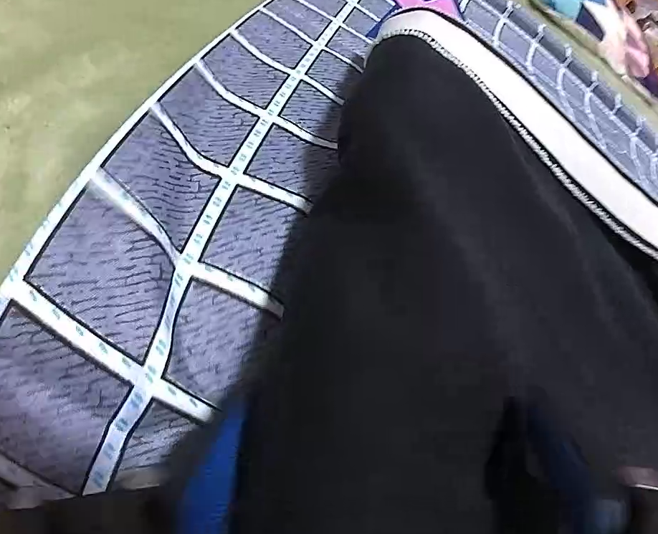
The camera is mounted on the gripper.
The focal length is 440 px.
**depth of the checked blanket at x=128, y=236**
120 millimeters

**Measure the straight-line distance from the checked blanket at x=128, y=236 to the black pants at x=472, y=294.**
102 millimeters

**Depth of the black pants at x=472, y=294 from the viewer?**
125 millimeters

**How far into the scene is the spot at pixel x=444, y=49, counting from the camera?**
184 millimeters

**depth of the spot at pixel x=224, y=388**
110 millimeters

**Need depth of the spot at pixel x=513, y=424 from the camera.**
109 millimeters

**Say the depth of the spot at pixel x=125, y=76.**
151 millimeters

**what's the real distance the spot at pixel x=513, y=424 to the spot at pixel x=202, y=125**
145 millimeters

